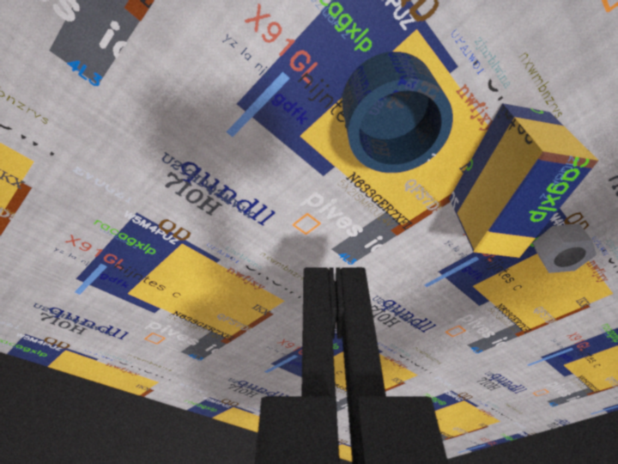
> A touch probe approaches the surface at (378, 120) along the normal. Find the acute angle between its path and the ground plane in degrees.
roughly 90°
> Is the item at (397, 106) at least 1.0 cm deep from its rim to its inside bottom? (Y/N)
Y
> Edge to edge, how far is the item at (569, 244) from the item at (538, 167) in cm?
roughly 4.5 cm
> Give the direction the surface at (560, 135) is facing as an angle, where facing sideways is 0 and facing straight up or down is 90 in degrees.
roughly 0°
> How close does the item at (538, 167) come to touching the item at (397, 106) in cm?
roughly 3.0 cm
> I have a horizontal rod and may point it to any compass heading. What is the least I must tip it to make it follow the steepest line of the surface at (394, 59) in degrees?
roughly 90°
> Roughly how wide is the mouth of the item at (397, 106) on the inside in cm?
roughly 3.1 cm
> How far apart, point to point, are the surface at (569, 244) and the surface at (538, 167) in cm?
roughly 9.4 cm
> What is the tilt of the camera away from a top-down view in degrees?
roughly 44°
